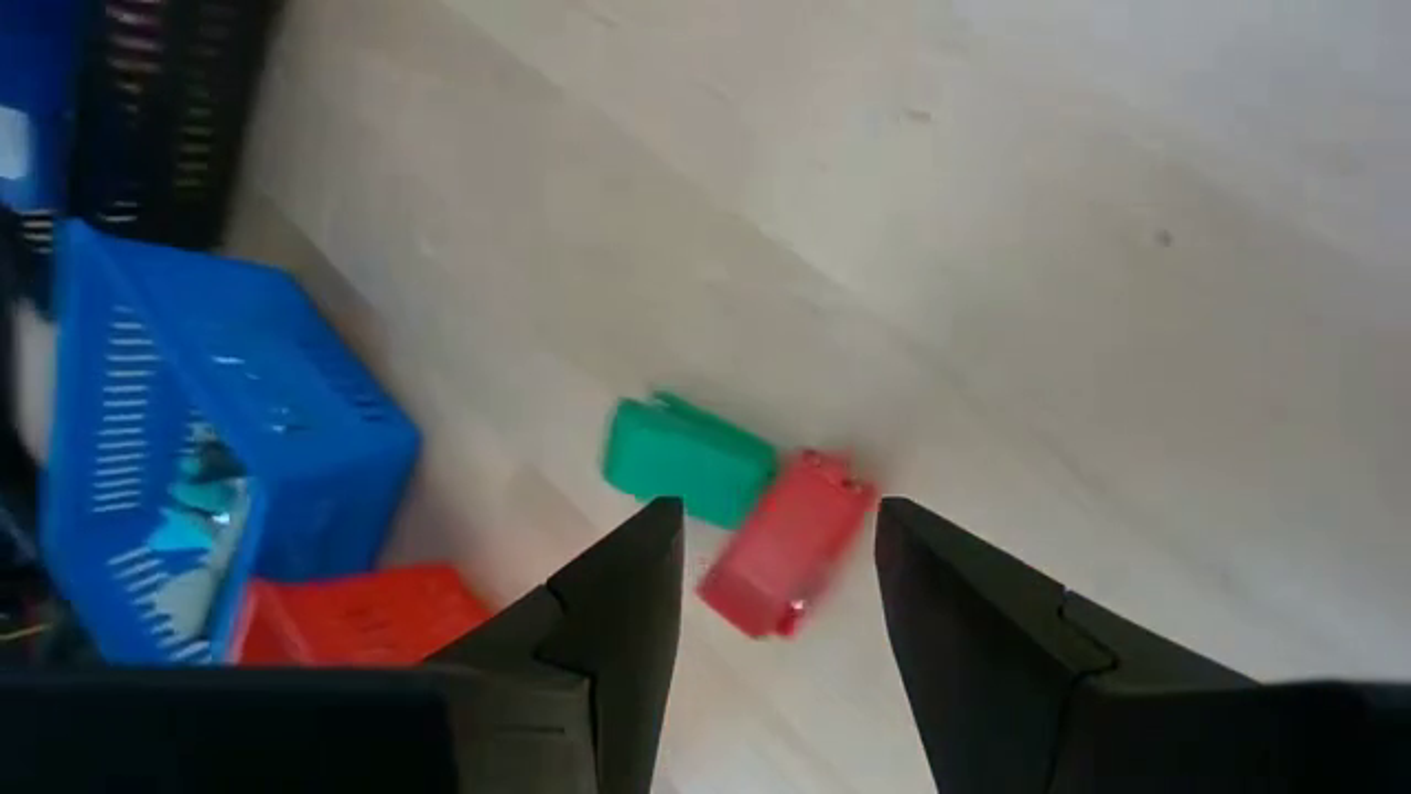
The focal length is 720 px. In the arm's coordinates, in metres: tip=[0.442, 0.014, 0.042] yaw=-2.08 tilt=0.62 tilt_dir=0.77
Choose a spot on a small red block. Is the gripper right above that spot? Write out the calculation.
Small red block: pixel (783, 543)
Going straight down, the gripper lands at: (890, 462)
Gap right in the picture ≈ -0.012 m
Gap up in the picture ≈ -0.012 m
Picture right, in the arm's axes = (cos(yaw), sin(yaw)) = (cos(-2.08), sin(-2.08)) = (-0.487, -0.873)
Picture up, in the arm's axes = (-sin(yaw), cos(yaw)) = (0.873, -0.487)
Move = gap right · picture right + gap up · picture up = -0.012 · (-0.487, -0.873) + (-0.012) · (0.873, -0.487) = (-0.005, 0.016) m
New position = tip + move = (0.442, 0.014) + (-0.005, 0.016) = (0.437, 0.030) m
Distance to move = √((-0.005)² + 0.016²) = 0.017 m
Lined up (within 0.02 m)? 0.017 < 0.02, so yes
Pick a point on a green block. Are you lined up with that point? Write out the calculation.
Green block: pixel (688, 455)
Going straight down, the gripper lands at: (890, 462)
Gap right in the picture ≈ -0.037 m
Gap up in the picture ≈ 0.000 m
Picture right, in the arm's axes = (cos(yaw), sin(yaw)) = (cos(-2.08), sin(-2.08)) = (-0.487, -0.873)
Picture up, in the arm's axes = (-sin(yaw), cos(yaw)) = (0.873, -0.487)
Move = gap right · picture right + gap up · picture up = -0.037 · (-0.487, -0.873) + 0.000 · (0.873, -0.487) = (0.018, 0.032) m
New position = tip + move = (0.442, 0.014) + (0.018, 0.032) = (0.460, 0.046) m
Distance to move = √(0.018² + 0.032²) = 0.037 m
Lined up (within 0.02 m)? 0.037 ≥ 0.02, so no
